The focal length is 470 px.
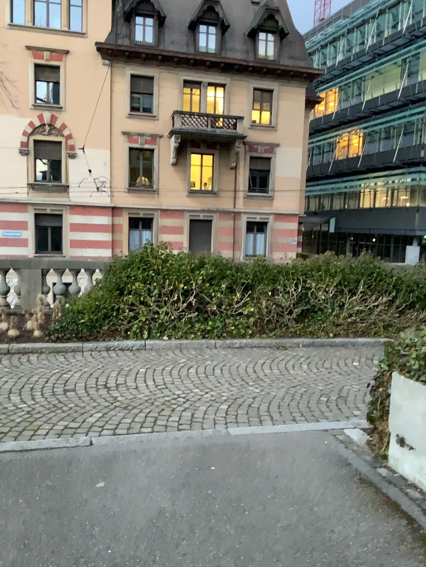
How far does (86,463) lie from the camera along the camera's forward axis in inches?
124

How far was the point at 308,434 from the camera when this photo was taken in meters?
3.71

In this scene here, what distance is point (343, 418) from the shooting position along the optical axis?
4.40 m

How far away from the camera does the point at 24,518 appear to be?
2.50 m

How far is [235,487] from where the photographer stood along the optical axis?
9.60 ft

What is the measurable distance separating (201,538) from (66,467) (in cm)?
119

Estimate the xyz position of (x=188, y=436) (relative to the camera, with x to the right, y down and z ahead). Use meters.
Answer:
(-0.18, 1.24, 3.65)

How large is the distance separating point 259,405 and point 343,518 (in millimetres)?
1942

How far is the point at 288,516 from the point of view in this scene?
103 inches

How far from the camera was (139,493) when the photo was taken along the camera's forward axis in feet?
9.19

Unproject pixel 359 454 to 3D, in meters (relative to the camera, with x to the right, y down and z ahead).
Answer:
(1.06, 1.27, 3.37)

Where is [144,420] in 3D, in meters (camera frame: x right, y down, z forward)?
(-0.59, 1.25, 4.08)

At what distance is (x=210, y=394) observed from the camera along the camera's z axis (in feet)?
15.4

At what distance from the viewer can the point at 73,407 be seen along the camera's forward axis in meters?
4.33
